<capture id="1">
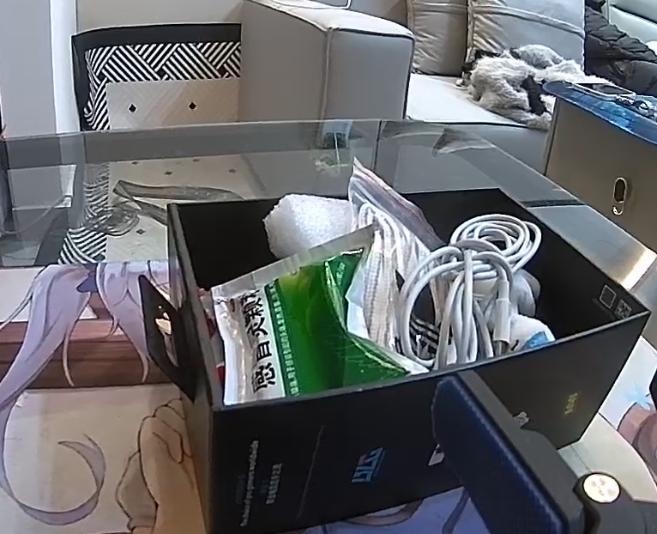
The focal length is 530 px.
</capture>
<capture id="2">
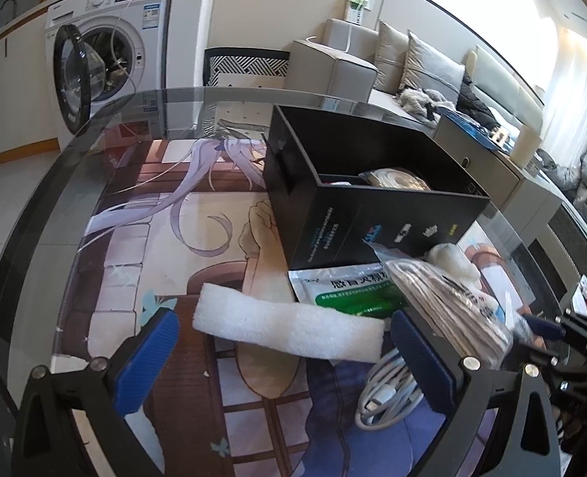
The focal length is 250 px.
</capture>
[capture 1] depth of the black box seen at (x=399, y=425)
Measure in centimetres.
15.5 cm.
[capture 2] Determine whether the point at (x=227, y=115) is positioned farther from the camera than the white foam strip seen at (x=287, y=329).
Yes.
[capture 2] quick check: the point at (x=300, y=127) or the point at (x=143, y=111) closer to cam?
The point at (x=300, y=127).
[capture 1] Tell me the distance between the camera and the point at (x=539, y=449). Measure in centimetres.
8.5 cm.
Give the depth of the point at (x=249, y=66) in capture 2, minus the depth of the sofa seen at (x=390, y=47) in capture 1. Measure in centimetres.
37.7 cm.
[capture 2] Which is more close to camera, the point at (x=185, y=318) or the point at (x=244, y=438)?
The point at (x=244, y=438).
